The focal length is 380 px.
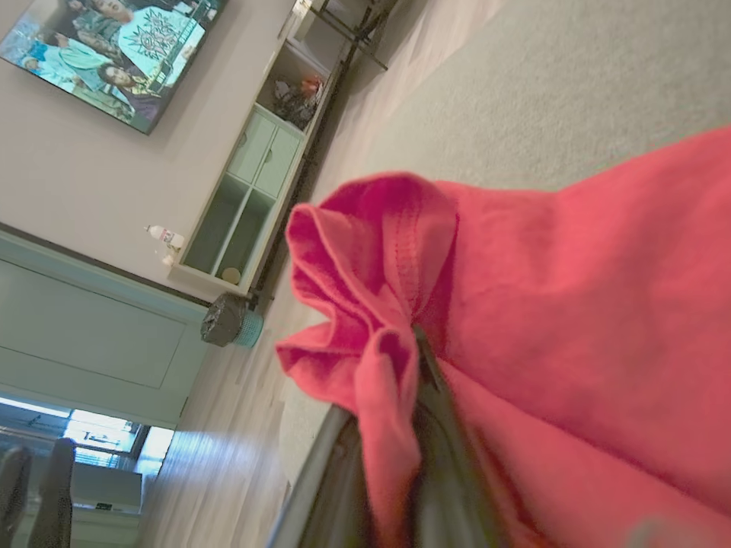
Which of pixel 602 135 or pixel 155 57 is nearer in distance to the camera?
pixel 602 135

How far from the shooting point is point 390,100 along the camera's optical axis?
1.810m

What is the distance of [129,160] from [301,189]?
1004 mm

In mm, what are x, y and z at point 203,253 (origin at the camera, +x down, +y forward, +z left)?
(-122, 2320, 959)

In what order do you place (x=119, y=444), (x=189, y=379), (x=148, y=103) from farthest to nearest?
1. (x=119, y=444)
2. (x=189, y=379)
3. (x=148, y=103)

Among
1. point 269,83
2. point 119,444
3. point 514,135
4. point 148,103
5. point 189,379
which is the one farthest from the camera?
point 119,444

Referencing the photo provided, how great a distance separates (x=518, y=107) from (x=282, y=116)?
2.649 m

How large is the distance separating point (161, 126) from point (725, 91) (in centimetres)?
271.2

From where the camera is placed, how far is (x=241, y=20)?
8.209ft

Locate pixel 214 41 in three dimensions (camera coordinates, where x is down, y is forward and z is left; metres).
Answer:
(-1.482, 2.443, 0.959)

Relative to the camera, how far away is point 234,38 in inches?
97.96

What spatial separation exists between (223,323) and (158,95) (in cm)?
141.1

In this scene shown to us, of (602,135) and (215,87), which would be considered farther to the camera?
(215,87)

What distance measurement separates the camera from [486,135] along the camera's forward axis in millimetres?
269

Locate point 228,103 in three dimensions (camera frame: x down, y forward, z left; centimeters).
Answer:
(-110.2, 248.9, 87.7)

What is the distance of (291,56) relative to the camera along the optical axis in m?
2.444

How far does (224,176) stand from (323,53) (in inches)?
40.60

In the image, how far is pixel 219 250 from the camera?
2385 millimetres

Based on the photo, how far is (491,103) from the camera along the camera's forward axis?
11.06 inches

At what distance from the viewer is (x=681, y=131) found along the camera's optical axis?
0.146 metres

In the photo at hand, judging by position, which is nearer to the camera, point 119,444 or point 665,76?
point 665,76

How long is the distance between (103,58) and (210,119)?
2.015 ft

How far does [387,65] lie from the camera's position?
6.879ft
